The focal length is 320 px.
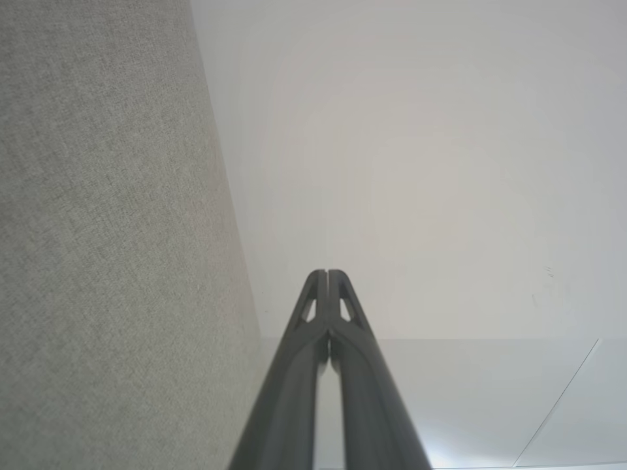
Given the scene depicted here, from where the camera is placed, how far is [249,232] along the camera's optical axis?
663mm

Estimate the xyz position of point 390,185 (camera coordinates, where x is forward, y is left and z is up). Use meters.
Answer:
(0.559, -0.137, 0.088)

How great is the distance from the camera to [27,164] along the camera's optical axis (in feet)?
0.45

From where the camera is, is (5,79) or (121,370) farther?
(121,370)

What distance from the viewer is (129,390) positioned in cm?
19.7

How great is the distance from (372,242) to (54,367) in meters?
0.53

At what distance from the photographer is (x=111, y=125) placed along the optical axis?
186mm

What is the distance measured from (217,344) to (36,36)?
0.26 m

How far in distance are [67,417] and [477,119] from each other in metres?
0.55

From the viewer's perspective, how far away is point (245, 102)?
52.3cm

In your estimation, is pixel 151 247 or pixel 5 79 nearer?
pixel 5 79

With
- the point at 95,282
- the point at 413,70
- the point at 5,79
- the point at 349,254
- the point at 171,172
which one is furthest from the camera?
the point at 349,254

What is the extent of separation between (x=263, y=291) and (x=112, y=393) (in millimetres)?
571

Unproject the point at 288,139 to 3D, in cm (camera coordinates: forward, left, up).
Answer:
(54.2, 4.2, 16.3)

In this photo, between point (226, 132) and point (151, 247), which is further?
point (226, 132)

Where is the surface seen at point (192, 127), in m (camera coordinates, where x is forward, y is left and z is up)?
(0.289, 0.108, 0.097)

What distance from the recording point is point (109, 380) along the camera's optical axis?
18.3 cm

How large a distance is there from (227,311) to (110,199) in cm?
18.9

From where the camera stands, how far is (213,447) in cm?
30.0

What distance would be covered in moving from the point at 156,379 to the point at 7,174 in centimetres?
15.4

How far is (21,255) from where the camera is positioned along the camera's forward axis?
0.14 m

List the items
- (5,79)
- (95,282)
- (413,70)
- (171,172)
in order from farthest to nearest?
(413,70) > (171,172) > (95,282) > (5,79)

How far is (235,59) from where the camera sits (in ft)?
1.60
